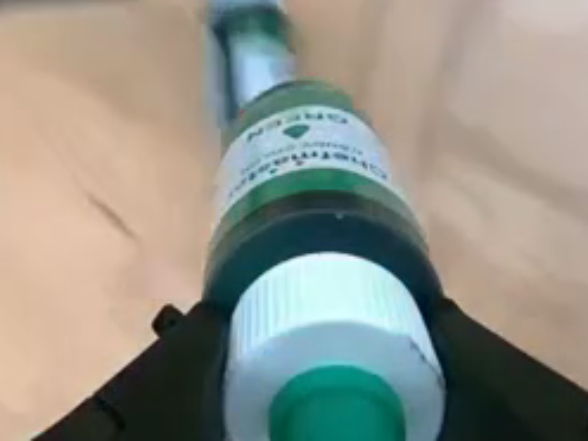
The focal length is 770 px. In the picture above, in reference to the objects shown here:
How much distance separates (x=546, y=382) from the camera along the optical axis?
0.081 metres

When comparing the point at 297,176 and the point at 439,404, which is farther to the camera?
the point at 297,176

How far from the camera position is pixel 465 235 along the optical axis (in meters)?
0.288

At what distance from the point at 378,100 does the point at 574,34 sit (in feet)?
0.247

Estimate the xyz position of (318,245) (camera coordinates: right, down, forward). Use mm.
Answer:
(3, 3, 103)

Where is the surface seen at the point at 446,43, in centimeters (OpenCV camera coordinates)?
(5.9, -6.8, 29.9)

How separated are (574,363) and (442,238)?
0.206 ft

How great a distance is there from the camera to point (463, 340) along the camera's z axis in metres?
0.093

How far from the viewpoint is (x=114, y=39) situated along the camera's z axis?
34.2 cm

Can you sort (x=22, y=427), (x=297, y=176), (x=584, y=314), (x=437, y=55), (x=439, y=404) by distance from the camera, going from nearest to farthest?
(x=439, y=404) → (x=297, y=176) → (x=584, y=314) → (x=437, y=55) → (x=22, y=427)

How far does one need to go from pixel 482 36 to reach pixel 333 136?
184 millimetres

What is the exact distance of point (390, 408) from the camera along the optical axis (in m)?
0.085

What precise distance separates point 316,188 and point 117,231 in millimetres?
233

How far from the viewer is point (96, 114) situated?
1.117ft

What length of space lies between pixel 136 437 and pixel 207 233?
25.4 cm

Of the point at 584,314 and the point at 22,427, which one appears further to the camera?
the point at 22,427

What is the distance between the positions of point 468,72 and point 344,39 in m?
0.051

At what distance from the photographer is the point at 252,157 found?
0.132 metres

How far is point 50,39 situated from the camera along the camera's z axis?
0.353m

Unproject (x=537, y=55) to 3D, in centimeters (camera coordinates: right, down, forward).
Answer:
(9.0, -6.1, 28.9)

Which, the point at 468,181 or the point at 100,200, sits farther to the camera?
the point at 100,200

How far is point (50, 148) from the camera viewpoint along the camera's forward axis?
345 mm

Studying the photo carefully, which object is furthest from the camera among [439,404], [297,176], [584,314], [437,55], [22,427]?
[22,427]
